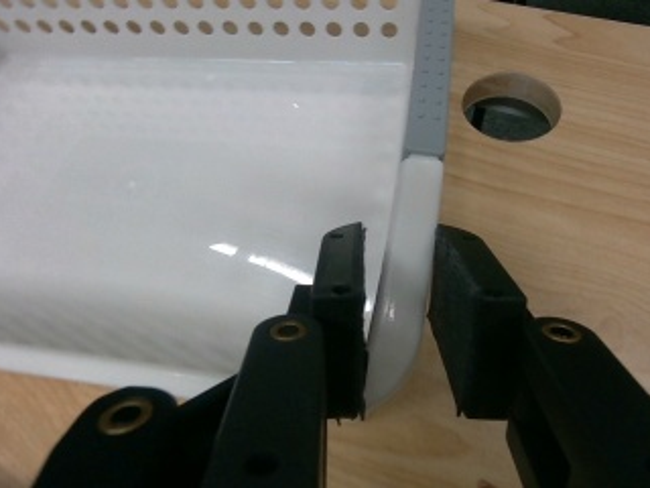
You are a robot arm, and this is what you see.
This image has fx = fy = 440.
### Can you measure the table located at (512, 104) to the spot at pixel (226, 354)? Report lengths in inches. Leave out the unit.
8.0

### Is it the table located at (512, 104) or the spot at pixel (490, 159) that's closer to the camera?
spot at pixel (490, 159)

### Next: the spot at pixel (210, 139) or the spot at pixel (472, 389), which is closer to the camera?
spot at pixel (472, 389)

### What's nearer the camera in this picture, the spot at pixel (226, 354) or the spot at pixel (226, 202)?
spot at pixel (226, 354)

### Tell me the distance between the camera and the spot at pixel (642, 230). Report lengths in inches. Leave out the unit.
7.0

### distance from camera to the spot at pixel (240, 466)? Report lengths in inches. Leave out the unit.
1.9

